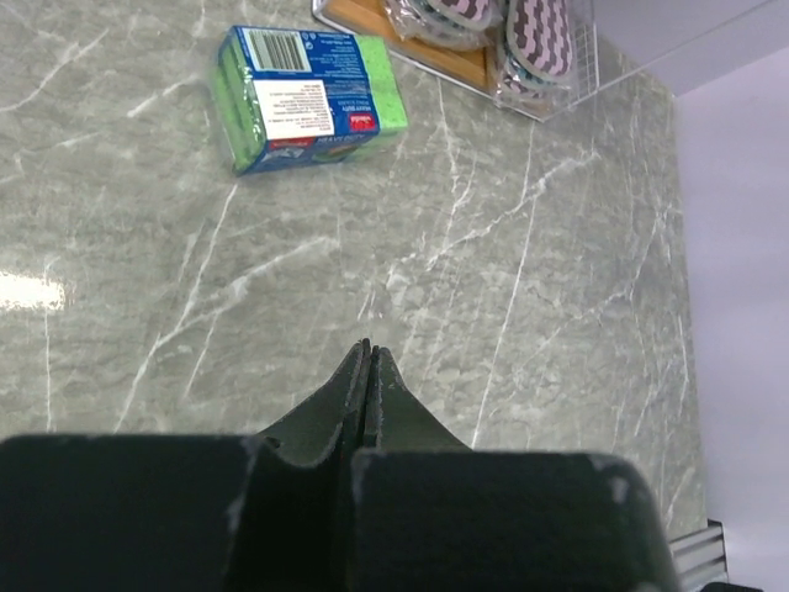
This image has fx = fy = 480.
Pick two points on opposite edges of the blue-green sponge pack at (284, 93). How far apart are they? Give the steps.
True size ~ 13.1 cm
Opposite edges: (216, 102), (394, 80)
Size in pixels = sqrt((394 - 216)**2 + (102 - 80)**2) = 179 px
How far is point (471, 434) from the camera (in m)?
0.450
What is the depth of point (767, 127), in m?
0.728
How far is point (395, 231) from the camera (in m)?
0.427
